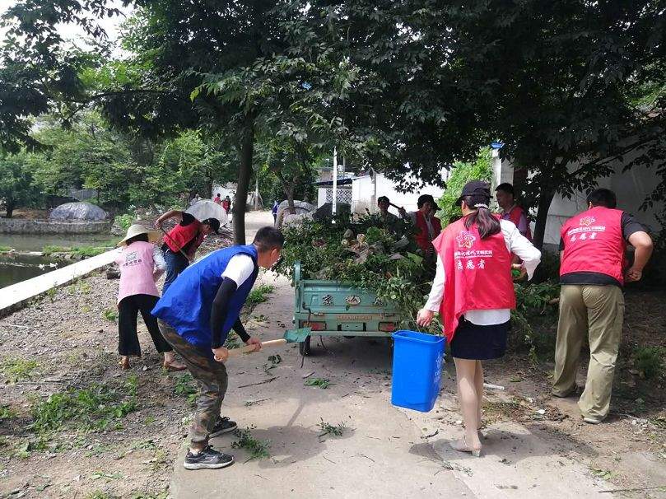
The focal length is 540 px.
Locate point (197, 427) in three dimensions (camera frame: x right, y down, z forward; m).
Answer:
(-0.92, 1.21, 3.68)

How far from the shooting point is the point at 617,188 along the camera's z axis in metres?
10.8

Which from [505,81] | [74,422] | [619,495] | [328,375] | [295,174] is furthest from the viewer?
[295,174]

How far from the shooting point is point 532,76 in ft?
24.2

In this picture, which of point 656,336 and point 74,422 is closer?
point 74,422

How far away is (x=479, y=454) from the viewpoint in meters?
3.80

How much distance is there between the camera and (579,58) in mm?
6441

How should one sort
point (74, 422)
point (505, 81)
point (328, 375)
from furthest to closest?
point (505, 81), point (328, 375), point (74, 422)

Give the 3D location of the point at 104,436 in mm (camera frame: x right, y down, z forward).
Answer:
(-1812, 1476, 4281)

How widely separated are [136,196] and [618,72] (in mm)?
19467

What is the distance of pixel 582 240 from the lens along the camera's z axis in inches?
181

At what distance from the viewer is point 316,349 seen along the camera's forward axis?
6.53m

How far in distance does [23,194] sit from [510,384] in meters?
29.3

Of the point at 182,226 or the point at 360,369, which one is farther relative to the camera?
the point at 182,226

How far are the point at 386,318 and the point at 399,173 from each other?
3.96 metres

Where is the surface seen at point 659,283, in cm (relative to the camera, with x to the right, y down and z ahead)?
(519, 54, 859)

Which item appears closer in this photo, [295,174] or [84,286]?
[295,174]

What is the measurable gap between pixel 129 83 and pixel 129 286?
4172 millimetres

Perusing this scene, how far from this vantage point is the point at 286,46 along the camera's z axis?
7.20 metres

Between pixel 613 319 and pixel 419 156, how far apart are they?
332 cm

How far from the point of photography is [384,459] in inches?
149

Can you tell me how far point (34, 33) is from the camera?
6496 mm

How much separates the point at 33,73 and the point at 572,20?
6.47 metres
